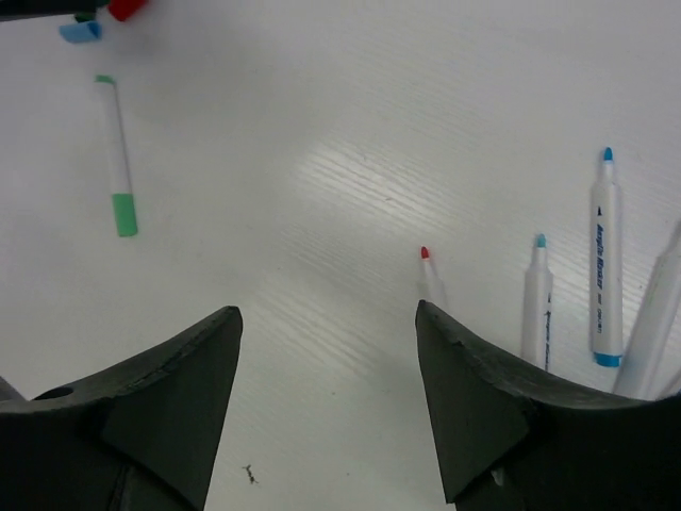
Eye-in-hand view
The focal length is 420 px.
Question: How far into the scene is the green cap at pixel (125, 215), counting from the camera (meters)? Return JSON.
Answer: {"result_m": 0.301}

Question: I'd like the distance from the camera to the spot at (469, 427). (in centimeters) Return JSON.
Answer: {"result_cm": 8.7}

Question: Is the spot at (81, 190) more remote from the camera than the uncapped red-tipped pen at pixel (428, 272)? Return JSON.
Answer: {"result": true}

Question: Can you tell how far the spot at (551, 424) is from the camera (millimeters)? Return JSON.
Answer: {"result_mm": 53}

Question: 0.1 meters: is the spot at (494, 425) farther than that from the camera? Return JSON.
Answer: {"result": false}

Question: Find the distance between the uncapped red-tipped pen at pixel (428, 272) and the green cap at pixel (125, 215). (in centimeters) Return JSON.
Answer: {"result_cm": 21.7}

